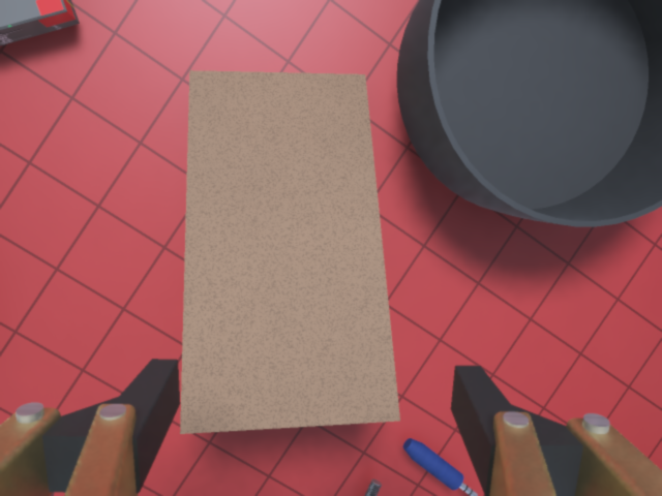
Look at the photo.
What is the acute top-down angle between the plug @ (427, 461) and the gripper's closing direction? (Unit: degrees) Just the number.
38
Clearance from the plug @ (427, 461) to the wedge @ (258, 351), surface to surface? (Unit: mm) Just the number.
46
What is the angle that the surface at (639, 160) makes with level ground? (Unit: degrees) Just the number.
86
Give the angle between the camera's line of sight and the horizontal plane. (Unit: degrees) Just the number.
80
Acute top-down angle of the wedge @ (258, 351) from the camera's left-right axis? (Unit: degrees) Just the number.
90
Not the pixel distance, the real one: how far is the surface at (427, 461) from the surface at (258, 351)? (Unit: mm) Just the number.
124
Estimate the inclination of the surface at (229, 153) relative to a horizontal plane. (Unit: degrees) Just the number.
27
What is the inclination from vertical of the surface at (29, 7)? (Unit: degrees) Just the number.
90
